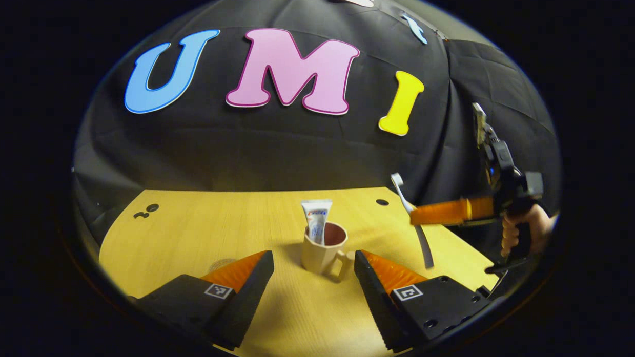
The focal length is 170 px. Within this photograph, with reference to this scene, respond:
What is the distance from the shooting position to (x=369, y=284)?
0.091 metres

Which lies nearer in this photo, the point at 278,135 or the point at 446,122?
the point at 278,135

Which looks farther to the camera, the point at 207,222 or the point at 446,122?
the point at 446,122

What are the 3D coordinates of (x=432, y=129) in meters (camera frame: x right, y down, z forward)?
(0.559, -0.275, 0.624)

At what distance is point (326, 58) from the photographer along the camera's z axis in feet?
1.180

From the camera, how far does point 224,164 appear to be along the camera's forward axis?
1.441 feet

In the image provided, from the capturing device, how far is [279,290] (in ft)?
0.681

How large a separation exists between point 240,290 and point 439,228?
585mm

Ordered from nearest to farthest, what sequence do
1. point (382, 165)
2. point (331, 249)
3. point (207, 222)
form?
point (331, 249)
point (207, 222)
point (382, 165)

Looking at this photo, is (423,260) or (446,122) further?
(446,122)

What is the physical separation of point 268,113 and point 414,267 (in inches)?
22.22

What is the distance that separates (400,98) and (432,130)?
11.65 inches

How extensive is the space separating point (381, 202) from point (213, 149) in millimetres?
609

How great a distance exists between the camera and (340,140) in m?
0.513

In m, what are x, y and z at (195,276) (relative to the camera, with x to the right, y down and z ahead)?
(-0.218, 0.197, 0.178)

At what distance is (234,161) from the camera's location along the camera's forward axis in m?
0.445

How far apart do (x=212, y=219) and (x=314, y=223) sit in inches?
11.39

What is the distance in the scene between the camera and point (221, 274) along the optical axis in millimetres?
85

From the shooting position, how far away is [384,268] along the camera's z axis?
0.103 m

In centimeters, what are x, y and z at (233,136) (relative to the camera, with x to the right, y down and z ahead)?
(-23.3, -13.4, 40.3)

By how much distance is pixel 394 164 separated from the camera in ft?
2.100

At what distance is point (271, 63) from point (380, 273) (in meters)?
0.510

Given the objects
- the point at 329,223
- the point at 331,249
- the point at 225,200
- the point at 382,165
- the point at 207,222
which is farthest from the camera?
the point at 382,165
